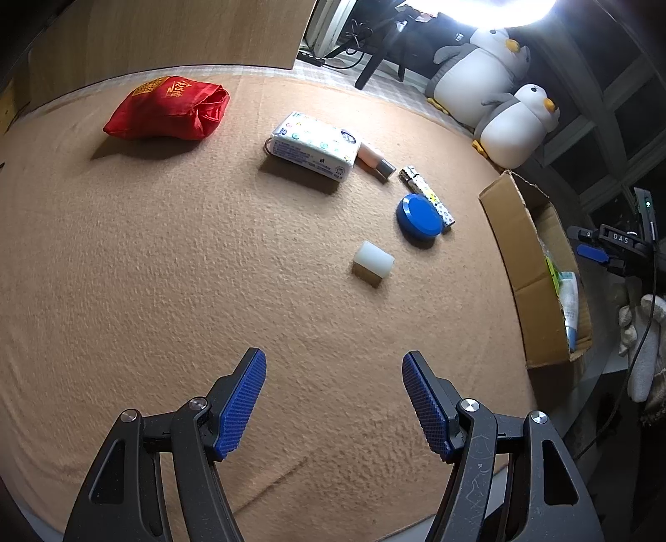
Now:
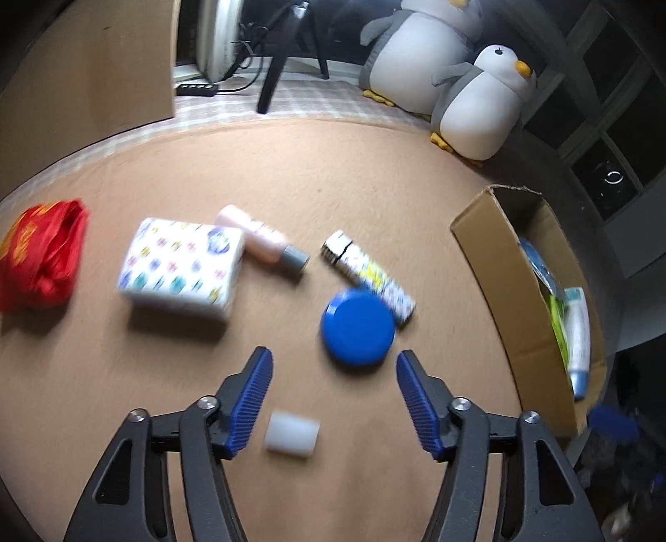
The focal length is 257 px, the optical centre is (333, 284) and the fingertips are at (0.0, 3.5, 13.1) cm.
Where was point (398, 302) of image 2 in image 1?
[444, 214]
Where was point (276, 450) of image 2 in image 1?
[362, 266]
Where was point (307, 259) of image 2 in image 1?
[393, 171]
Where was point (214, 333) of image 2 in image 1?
[328, 189]
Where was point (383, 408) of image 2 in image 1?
[430, 273]
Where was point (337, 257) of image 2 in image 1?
[410, 178]
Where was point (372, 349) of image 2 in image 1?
[428, 230]
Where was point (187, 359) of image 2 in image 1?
[306, 197]
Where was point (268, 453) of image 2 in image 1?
[353, 273]
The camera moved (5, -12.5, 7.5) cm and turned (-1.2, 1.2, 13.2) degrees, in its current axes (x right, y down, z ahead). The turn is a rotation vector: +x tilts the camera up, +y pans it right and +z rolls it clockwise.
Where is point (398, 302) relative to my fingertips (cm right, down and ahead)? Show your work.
In image 1: (444, 214)
Lens distortion: too large to triangulate
Depth ≈ 19.3 cm
Right of the camera = (x − centre x) × depth ÷ focal length = (398 − 333) × 19.3 ÷ 257 = 4.9 cm
Down from the camera = (y − centre y) × depth ÷ focal length = (302 − 284) × 19.3 ÷ 257 = 1.4 cm
Offset = (right, down, depth) − fingertips = (4.9, 1.4, 19.3) − (0.0, 3.5, 13.1) = (4.9, -2.1, 6.2) cm
Would closing now pinch that exact spot? no
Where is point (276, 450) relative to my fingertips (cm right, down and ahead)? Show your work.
In image 1: (362, 266)
Lens distortion: too large to triangulate
Depth ≈ 13.9 cm
Right of the camera ≈ -3.7 cm
Down from the camera ≈ 10.8 cm
Offset = (right, down, depth) − fingertips = (-3.7, 10.8, 13.9) − (0.0, 3.5, 13.1) = (-3.7, 7.3, 0.8) cm
Would closing now pinch that exact spot? no
